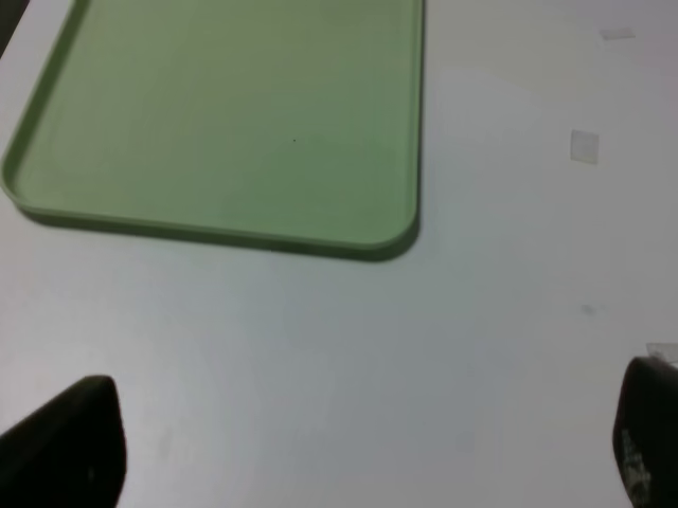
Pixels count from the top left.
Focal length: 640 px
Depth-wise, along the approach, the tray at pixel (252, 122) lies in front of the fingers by 13 inches.
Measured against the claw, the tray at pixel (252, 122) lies left.
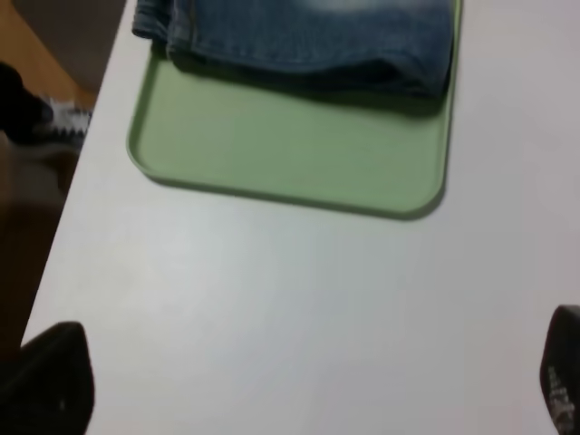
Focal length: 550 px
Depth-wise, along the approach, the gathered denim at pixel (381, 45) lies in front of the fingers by 13 inches.
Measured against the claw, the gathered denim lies right.
